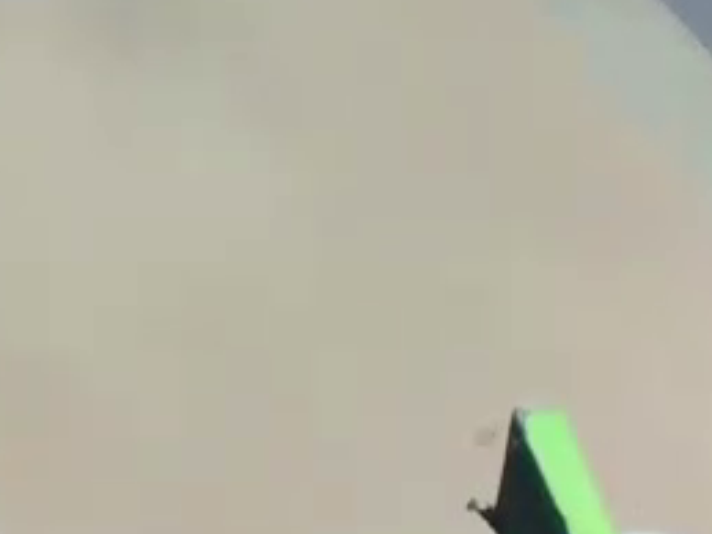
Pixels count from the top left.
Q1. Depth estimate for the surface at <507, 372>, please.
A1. About 60.4 centimetres

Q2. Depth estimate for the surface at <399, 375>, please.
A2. About 59.9 centimetres

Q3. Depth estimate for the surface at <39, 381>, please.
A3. About 57.8 centimetres

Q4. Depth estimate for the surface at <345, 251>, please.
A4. About 66.4 centimetres

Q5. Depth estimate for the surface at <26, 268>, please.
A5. About 64.0 centimetres

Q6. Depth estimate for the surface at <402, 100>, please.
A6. About 77.5 centimetres

